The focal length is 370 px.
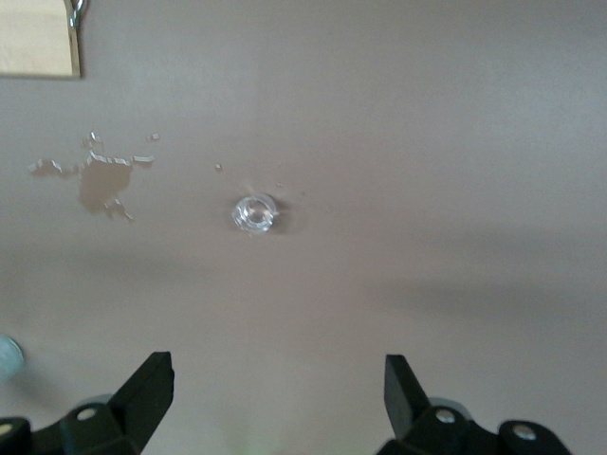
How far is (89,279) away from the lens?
577mm

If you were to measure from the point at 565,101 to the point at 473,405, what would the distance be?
456 mm

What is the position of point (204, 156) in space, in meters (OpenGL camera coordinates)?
(-0.143, 0.102, -0.516)

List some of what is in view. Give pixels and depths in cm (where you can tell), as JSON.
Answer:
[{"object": "glass", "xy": [254, 213]}, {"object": "wet spill", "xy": [105, 181], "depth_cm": 53.7}]

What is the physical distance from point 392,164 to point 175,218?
32.0cm

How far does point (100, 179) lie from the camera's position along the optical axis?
0.537 m

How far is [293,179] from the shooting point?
1.681 feet

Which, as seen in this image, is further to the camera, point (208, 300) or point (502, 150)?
point (208, 300)

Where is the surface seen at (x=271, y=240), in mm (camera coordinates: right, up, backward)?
(-50, -16, -536)

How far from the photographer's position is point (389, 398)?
138 mm

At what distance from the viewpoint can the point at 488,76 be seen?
18.09 inches

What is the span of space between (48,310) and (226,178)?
38.0cm

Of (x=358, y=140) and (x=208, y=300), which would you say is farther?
(x=208, y=300)

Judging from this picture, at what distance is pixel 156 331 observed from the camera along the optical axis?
0.589 meters

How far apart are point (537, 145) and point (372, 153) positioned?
213 mm

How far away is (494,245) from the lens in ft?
1.672

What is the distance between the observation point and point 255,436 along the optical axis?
621 mm

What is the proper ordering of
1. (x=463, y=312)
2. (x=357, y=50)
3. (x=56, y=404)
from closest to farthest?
(x=357, y=50), (x=463, y=312), (x=56, y=404)
